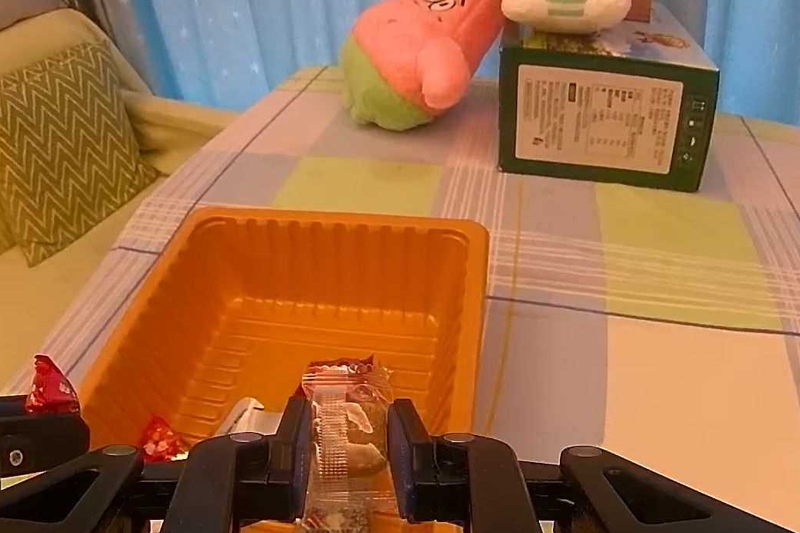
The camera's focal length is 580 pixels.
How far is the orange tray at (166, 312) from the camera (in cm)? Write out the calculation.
True span ≈ 21.7 cm
Opposite edges: (116, 328), (483, 314)
Apparent span = sqrt((483 - 116)^2 + (328 - 314)^2) = 367 px
Depth = focal length * true span / apparent span = 580 * 21.7 / 367 = 34.3 cm
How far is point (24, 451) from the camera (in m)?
0.144
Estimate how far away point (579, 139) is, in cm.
49.2
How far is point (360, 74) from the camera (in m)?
0.590
